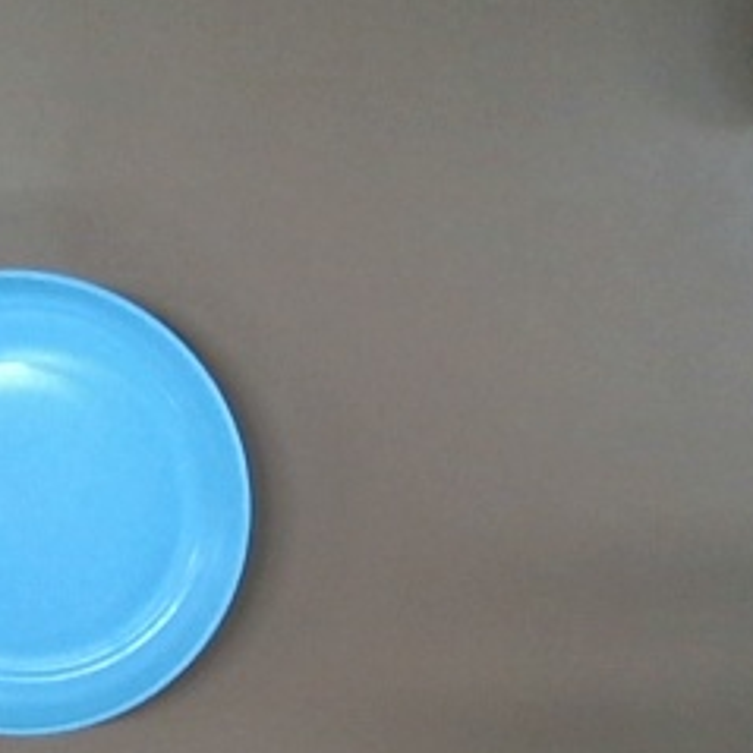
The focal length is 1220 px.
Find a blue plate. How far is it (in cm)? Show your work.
Pixel: (20, 502)
Edge pixels: (18, 272), (18, 735)
Size in the image = 735 − 272 = 463 px
True size ≈ 19.9 cm
Depth = focal length × true size ÷ size in the image = 1220 × 19.9 ÷ 463 = 52.4 cm
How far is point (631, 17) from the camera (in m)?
0.506
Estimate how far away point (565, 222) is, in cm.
51.7
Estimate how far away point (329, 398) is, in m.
0.529
